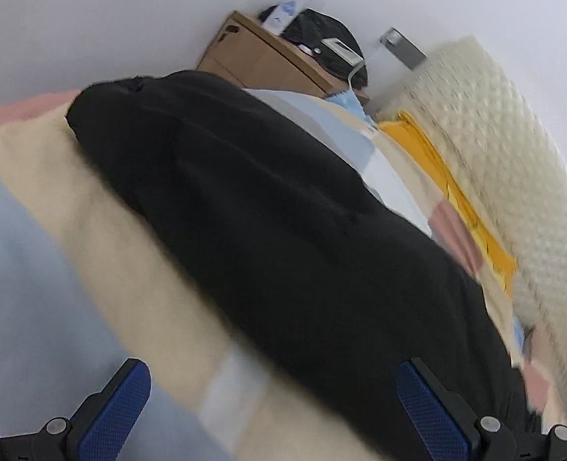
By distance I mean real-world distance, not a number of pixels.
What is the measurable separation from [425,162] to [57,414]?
77.5cm

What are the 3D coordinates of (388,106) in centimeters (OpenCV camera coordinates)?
(35.2, -43.0, 91.7)

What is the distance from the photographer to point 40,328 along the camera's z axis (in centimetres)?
8.9

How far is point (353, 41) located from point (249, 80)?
51.0cm

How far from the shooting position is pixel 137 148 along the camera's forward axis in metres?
0.148

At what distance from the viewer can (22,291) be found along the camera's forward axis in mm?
91

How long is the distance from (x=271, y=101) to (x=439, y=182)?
18.28 inches

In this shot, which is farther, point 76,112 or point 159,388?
point 76,112

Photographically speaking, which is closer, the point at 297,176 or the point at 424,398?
the point at 424,398

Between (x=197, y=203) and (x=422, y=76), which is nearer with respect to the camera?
(x=197, y=203)

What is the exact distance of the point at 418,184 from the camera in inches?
23.47

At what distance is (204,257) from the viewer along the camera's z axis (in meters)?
0.152

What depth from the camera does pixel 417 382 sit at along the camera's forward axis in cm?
8.9

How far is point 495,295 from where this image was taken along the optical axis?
1.933 feet

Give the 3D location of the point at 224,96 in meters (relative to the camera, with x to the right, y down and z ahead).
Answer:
(-0.036, -0.087, 0.177)

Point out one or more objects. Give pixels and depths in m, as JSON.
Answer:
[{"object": "wooden nightstand", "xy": [260, 59], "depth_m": 0.733}]

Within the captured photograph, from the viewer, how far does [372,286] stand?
17.9 centimetres

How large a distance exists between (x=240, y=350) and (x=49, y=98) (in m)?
0.240
